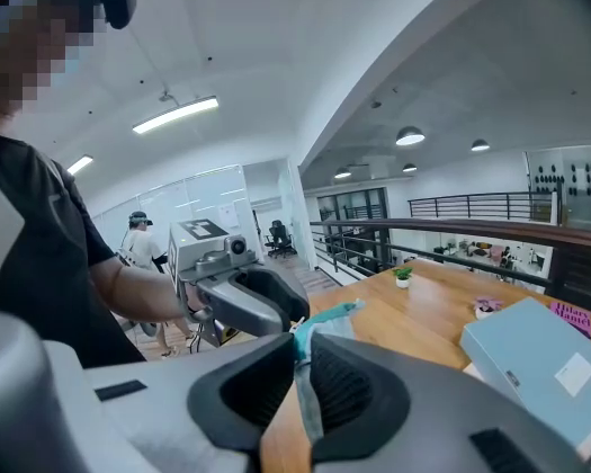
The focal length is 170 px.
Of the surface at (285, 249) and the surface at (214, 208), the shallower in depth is the surface at (214, 208).
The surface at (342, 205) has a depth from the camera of 6.05 m.
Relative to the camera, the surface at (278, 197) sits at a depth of 5.29 m.
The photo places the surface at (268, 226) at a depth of 5.50 m.
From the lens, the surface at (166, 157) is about 2.69 m away.
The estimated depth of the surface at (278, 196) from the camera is 5.26 m.
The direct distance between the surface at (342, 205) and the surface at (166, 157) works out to 5.38 m.
